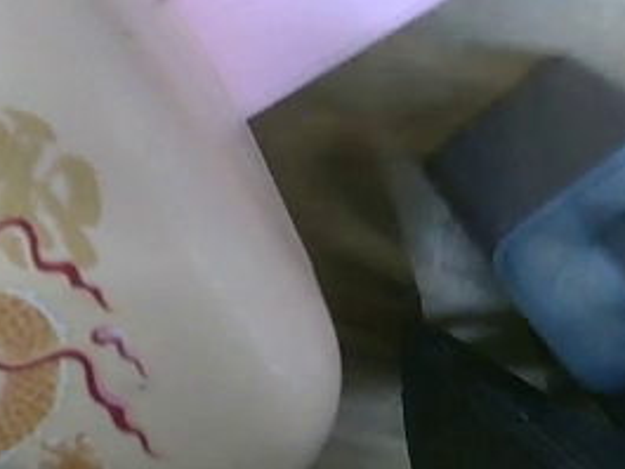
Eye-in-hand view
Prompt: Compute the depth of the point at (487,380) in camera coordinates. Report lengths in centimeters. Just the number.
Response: 12.1

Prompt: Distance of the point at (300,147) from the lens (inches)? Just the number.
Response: 5.4

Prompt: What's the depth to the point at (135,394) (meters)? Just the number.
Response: 0.063

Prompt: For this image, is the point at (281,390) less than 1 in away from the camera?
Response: no

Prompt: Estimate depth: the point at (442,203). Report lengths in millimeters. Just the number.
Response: 145

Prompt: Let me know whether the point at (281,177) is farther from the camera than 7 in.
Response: no

